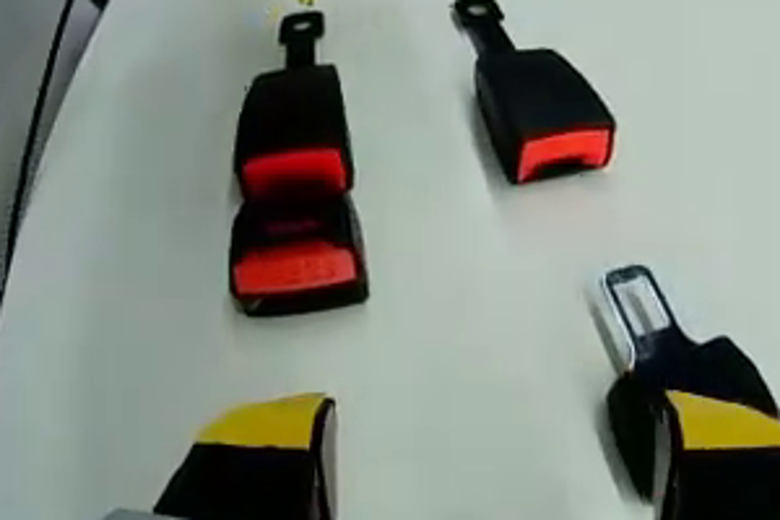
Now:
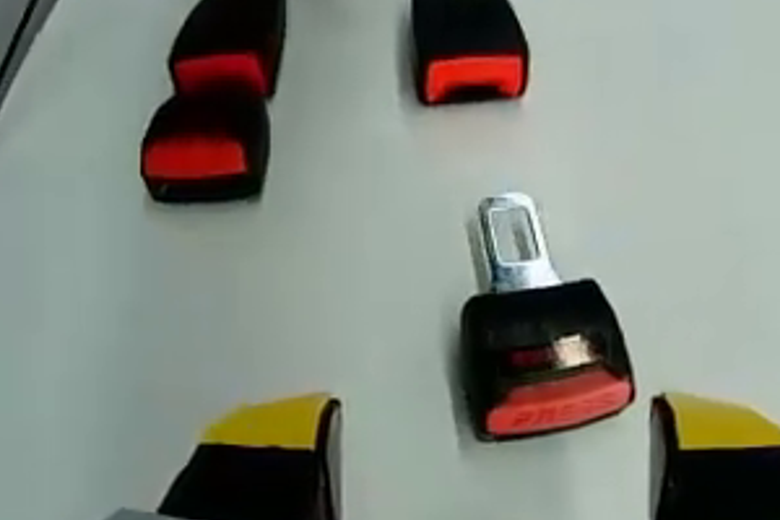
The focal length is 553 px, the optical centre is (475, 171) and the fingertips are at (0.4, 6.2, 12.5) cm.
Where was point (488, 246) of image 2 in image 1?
[620, 323]
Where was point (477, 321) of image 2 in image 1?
[632, 400]
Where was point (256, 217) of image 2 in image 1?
[365, 321]
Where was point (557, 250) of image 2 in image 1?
[684, 315]
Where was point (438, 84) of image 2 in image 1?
[529, 163]
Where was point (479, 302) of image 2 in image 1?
[627, 381]
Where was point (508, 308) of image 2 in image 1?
[655, 380]
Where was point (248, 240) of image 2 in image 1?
[362, 346]
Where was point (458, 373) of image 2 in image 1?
[613, 449]
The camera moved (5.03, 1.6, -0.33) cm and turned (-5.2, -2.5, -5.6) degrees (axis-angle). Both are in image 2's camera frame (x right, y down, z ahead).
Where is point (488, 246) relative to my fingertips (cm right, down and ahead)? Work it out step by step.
Same point in image 1: (620, 323)
Lens distortion: small
Without the rotation = (620, 323) rotated by (5.2, 2.5, 5.6) degrees = (630, 286)
Disparity in x = 630 − 488 = 142 px
Pixels from centre = 630 − 475 = 155 px
Depth = (focal length × move right − pixels from centre × move ahead) ÷ disparity = (553 × 5.03 − 155 × (-0.33)) ÷ 142 = (2781.59 − (-51.15)) ÷ 142 = 2832.74 ÷ 142 = 19.9 cm
Right of the camera = (x − centre x) × depth ÷ focal length = (488 − 475) × 19.9 ÷ 553 = 0.5 cm
Down from the camera = (y − centre y) × depth ÷ focal length = (246 − 171) × 19.9 ÷ 553 = 2.7 cm
Offset = (right, down, depth) − fingertips = (0.5, 2.7, 19.9) − (0.4, 6.2, 12.5) = (0.1, -3.5, 7.4) cm
Between the fingers? no
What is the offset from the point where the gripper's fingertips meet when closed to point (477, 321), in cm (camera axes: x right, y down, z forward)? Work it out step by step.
Same point in image 1: (632, 400)
Lens distortion: too large to triangulate
Depth ≈ 16.6 cm
Right of the camera = (x − centre x) × depth ÷ focal length = (477 − 475) × 16.6 ÷ 553 = 0.1 cm
Down from the camera = (y − centre y) × depth ÷ focal length = (321 − 171) × 16.6 ÷ 553 = 4.5 cm
Offset = (right, down, depth) − fingertips = (0.1, 4.5, 16.6) − (0.4, 6.2, 12.5) = (-0.3, -1.7, 4.1) cm
Between the fingers? no
